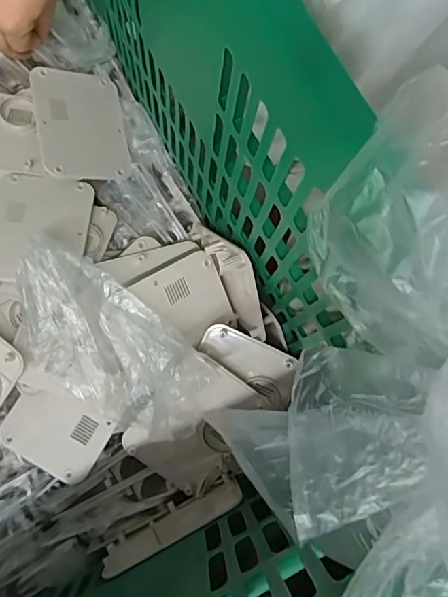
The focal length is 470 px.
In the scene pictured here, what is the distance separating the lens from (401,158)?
6.06 inches

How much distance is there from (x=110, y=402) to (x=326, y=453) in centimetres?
28.7

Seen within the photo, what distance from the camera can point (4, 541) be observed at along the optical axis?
444 millimetres

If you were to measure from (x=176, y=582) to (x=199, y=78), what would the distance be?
0.328 meters

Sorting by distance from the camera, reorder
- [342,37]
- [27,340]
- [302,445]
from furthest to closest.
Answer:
[27,340] > [342,37] > [302,445]

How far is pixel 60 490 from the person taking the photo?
45.2cm

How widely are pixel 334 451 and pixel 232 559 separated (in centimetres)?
14.6

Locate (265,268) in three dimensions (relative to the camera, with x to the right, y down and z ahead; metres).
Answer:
(0.034, -0.026, 0.398)

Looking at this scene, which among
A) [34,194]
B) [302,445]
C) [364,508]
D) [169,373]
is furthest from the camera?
[34,194]

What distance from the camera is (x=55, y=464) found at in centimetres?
44.9

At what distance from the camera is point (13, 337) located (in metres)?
0.447

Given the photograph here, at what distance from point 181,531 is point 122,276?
230 mm

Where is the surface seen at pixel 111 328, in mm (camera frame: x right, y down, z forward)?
(-99, 26, 406)

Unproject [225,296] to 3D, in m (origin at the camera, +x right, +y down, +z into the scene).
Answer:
(0.000, -0.003, 0.479)

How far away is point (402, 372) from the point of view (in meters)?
0.175

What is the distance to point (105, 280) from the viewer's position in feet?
1.311

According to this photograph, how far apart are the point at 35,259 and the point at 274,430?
0.296 metres

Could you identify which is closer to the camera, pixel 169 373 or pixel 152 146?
pixel 169 373

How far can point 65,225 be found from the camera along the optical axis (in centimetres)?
45.8

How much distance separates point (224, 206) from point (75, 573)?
35.2 cm

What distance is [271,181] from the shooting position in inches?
11.34

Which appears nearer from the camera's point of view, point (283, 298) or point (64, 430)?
point (283, 298)

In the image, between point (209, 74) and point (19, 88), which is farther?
point (19, 88)
